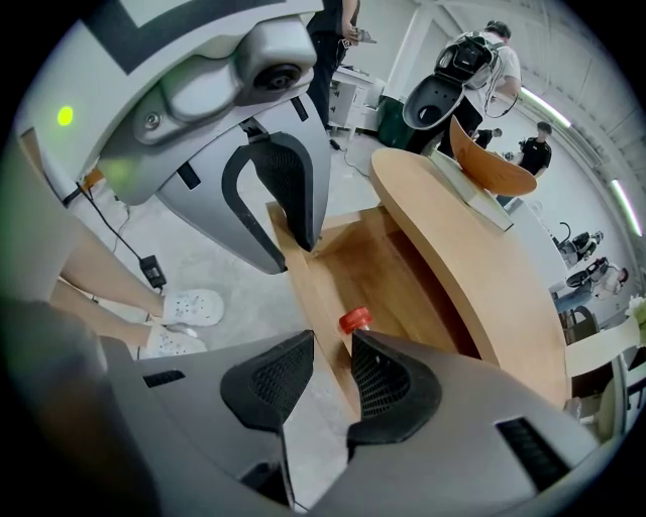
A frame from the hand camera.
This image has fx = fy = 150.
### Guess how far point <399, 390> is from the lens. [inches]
2.1 inches

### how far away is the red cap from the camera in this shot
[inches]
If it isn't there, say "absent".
5.3 inches

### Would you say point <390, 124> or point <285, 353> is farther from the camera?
point <390, 124>

